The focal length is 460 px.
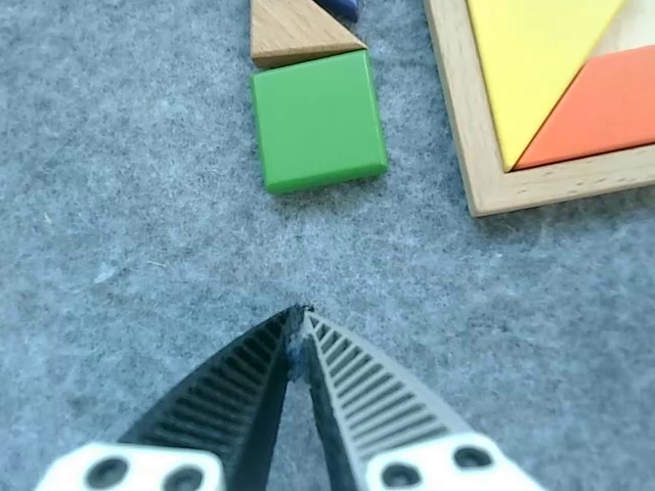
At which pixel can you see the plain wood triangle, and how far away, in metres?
[302,31], 0.131 metres

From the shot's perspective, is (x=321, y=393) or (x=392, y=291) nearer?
(x=321, y=393)

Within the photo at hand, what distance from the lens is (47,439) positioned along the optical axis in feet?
0.46

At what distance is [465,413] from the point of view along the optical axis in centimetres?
12.4

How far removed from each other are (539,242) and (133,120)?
126mm

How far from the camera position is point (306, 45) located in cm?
13.1

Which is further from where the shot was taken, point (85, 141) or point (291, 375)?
point (85, 141)

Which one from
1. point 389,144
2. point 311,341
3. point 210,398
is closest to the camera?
point 210,398

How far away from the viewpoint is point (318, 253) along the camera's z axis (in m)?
0.13

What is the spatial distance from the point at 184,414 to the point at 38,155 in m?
0.11

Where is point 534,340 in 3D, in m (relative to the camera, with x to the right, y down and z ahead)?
(0.055, 0.025, 0.124)

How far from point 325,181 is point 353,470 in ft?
0.25

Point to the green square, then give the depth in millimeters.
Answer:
(319,122), 128 millimeters

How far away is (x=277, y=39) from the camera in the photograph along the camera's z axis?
132 mm

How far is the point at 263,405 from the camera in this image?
0.315 ft

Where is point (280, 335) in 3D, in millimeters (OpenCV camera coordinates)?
(-12, 23, 115)

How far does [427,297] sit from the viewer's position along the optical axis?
0.13 meters

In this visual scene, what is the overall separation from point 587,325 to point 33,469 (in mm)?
164

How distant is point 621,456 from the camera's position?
118mm
